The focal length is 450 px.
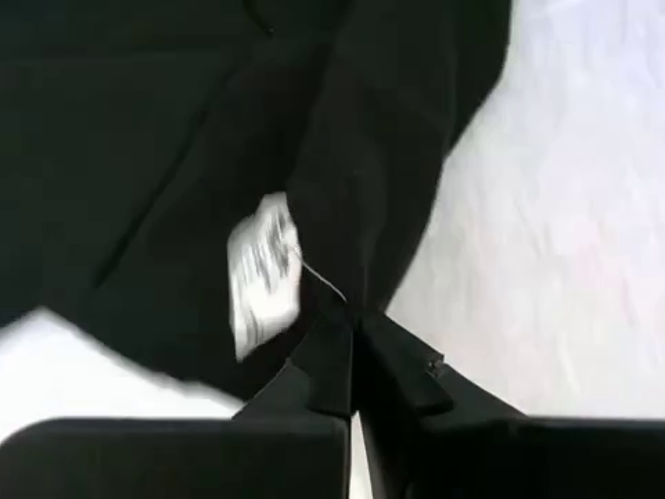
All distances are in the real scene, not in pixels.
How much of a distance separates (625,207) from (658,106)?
2.44 inches

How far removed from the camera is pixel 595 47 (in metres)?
0.261

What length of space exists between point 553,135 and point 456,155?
0.055m

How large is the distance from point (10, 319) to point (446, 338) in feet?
0.752

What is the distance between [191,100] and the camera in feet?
0.751

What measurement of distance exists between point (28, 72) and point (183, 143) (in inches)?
3.83

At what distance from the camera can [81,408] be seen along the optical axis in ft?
0.746

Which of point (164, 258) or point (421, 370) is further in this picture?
point (164, 258)

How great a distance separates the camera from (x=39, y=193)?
225 millimetres

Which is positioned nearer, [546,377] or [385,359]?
[385,359]

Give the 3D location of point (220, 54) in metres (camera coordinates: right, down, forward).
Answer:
(-0.058, -0.102, 0.232)

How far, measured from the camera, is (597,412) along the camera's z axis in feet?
0.760

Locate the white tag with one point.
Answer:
(263,283)

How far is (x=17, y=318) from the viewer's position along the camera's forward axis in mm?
228

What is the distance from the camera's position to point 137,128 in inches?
9.00

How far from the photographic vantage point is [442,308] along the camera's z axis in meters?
0.239

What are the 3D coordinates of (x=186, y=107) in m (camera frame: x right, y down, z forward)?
(-0.076, -0.073, 0.228)

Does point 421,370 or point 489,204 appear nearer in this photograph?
point 421,370
